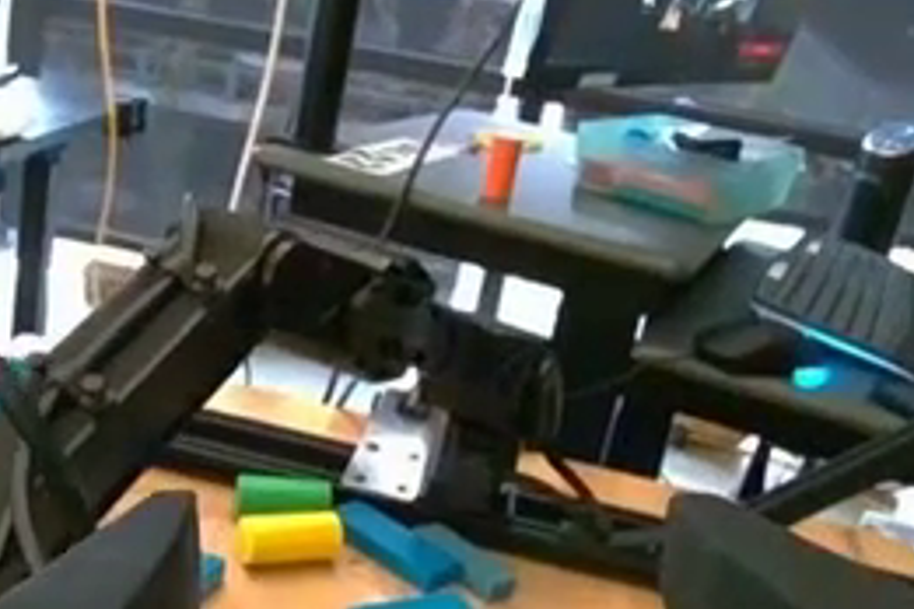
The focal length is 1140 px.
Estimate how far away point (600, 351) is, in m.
1.063
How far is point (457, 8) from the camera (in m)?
3.245
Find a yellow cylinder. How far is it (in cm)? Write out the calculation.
Location: (278, 537)
Endpoints: (238, 542), (340, 536)
Size in pixels = sqrt((340 - 238)^2 + (542 - 536)^2) = 102 px
Actual size: about 6.4 cm
Depth = focal length * actual size / size in pixels = 1140 * 6.4 / 102 = 71.5 cm
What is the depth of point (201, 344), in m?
0.408
